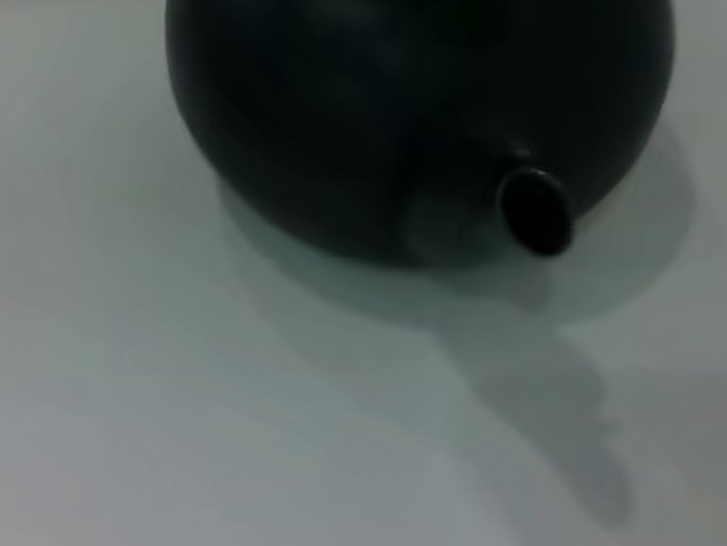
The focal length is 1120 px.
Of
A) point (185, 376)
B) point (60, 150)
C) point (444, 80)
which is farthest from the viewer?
point (60, 150)

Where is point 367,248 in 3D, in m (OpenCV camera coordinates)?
(0.001, -0.006, 0.284)

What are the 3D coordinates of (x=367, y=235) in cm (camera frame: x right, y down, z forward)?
(0.1, -0.9, 27.6)

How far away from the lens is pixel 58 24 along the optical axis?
0.372 m

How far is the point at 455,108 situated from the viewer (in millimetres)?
249

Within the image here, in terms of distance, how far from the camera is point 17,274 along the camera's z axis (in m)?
0.305

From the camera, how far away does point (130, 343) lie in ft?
0.962

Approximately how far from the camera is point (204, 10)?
274mm

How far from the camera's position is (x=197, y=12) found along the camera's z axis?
276mm

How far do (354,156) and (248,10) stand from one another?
4.4 cm

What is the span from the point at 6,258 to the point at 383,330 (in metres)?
0.106

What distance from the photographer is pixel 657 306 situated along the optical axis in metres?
0.314

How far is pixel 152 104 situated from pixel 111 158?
0.026 m

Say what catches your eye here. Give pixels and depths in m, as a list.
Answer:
- teapot (417, 50): 0.250 m

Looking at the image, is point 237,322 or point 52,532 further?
point 237,322

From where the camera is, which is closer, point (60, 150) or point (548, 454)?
point (548, 454)

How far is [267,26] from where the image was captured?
0.861 feet

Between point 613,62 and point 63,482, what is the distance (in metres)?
0.164
